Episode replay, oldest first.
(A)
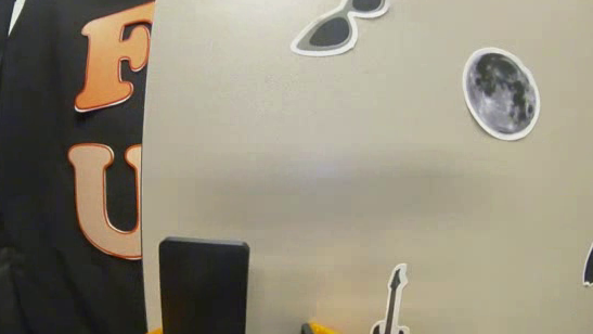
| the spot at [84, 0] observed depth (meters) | 0.746 |
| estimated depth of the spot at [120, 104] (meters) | 0.699 |
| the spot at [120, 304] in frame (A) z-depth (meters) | 0.668 |
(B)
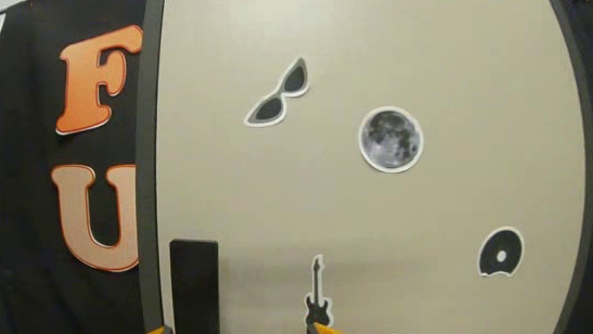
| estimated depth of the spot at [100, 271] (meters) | 0.710 |
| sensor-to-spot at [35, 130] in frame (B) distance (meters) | 0.745 |
